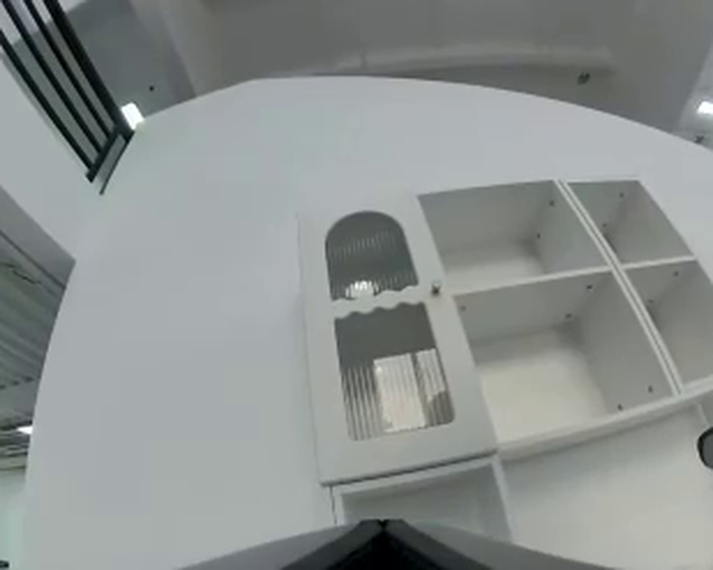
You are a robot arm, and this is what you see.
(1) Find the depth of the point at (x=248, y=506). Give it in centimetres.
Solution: approx. 68.1 cm
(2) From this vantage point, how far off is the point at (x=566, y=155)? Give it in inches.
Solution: approx. 50.8 in
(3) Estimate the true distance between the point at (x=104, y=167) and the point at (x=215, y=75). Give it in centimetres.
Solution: approx. 219.1 cm
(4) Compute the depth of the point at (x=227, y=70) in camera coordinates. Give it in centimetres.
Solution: approx. 368.1 cm
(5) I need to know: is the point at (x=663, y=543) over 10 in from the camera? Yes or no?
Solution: yes
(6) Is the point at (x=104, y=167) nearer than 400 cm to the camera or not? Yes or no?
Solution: yes
